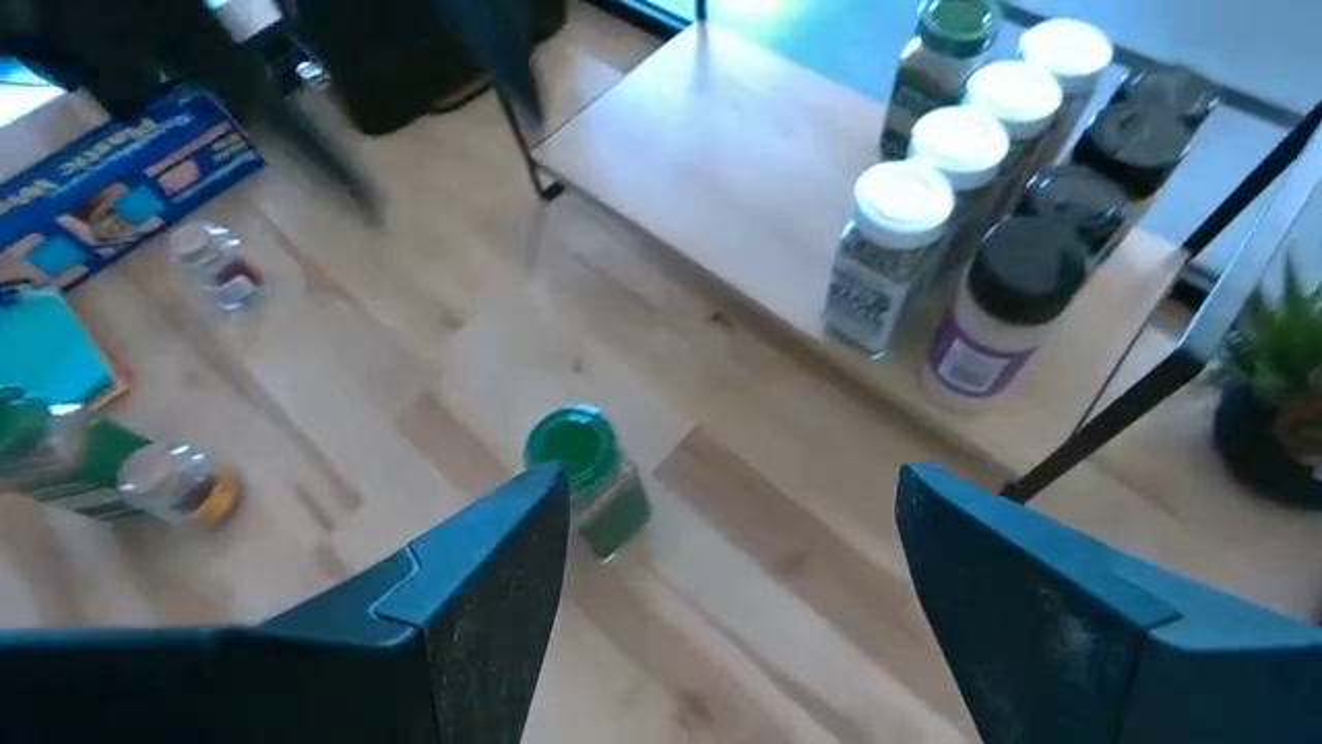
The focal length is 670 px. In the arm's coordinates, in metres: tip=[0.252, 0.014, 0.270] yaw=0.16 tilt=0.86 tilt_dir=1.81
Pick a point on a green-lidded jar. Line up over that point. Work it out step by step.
Green-lidded jar: at (67, 447)
Where the gripper would land: (740, 659)
Error right in the picture ≈ -0.363 m
Error up in the picture ≈ 0.100 m
Picture right, in the arm's axes = (cos(yaw), sin(yaw)) = (cos(0.16), sin(0.16)) = (0.987, 0.159)
Picture up, in the arm's axes = (-sin(yaw), cos(yaw)) = (-0.159, 0.987)
Move = error right · picture right + error up · picture up = -0.363 · (0.987, 0.159) + 0.100 · (-0.159, 0.987) = (-0.374, 0.041) m
Target = tip + move = (0.252, 0.014) + (-0.374, 0.041) = (-0.122, 0.055) m
Distance to move = √((-0.374)² + 0.041²) = 0.376 m
Lined up to begin with (within 0.02 m)? 0.376 ≥ 0.02, so no
